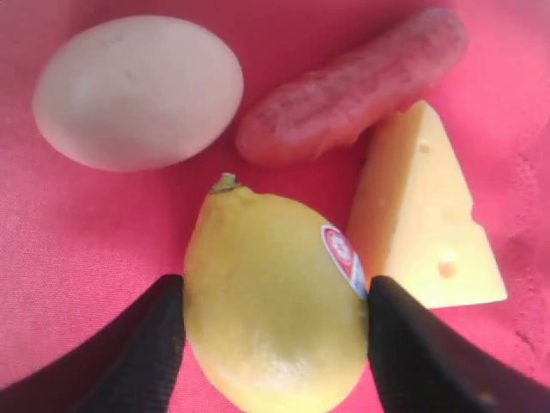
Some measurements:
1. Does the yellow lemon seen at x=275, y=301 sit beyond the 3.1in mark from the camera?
yes
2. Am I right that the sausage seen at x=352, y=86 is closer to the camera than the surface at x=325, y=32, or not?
yes
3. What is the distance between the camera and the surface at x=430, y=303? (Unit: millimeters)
136mm
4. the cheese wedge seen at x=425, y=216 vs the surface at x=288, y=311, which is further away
the cheese wedge seen at x=425, y=216
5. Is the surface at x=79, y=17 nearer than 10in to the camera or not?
yes
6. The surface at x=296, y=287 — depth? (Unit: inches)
4.0in
